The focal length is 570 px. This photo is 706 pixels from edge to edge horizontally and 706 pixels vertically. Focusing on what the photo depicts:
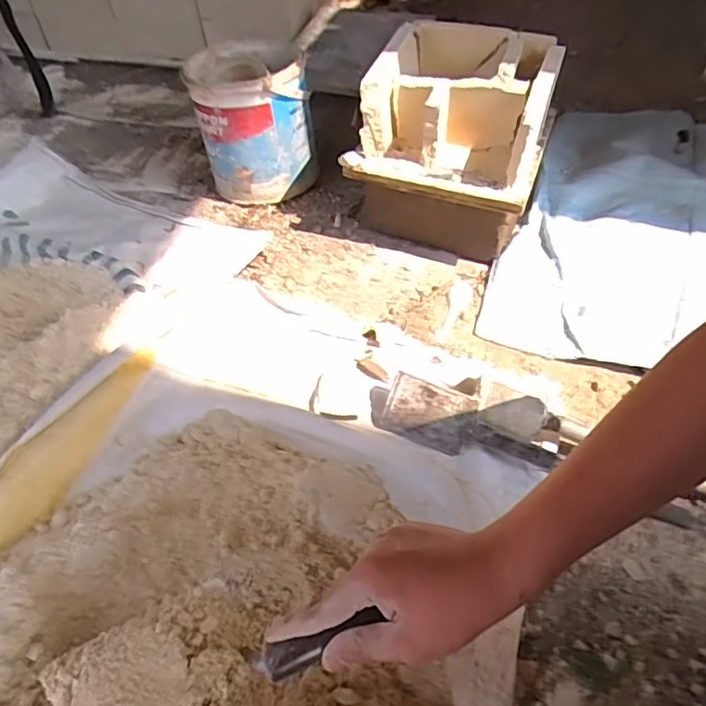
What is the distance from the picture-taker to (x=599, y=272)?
0.76m

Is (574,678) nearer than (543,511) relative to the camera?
No

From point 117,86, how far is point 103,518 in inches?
40.91

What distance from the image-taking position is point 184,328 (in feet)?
2.38

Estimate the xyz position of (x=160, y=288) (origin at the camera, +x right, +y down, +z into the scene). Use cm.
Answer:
(-26.5, -8.9, 78.4)

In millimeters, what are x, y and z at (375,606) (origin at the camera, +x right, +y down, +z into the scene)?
(14, 166, 374)

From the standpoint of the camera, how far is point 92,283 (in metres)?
0.79

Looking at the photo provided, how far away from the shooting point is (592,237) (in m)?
0.80

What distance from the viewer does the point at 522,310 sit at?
737 mm

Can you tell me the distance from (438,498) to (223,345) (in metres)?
0.32

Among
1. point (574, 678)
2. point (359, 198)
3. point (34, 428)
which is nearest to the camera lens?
point (574, 678)

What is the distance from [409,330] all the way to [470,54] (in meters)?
0.40

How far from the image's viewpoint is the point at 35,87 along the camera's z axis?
1.11 meters

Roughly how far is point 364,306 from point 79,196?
53.9 cm

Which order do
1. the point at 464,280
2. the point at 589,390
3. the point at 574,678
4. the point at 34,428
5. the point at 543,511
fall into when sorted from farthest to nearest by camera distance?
the point at 464,280 > the point at 589,390 > the point at 34,428 > the point at 574,678 > the point at 543,511

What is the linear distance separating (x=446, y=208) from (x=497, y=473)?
1.137 ft

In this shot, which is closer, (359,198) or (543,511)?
(543,511)

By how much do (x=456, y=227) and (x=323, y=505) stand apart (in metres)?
0.42

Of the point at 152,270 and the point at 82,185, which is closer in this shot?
the point at 152,270

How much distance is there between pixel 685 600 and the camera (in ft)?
1.70

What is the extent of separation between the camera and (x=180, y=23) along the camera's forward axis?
1.17 metres

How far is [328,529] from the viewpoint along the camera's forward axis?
1.827 ft

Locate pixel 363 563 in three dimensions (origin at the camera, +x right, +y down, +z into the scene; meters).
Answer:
(0.007, 0.138, 0.374)
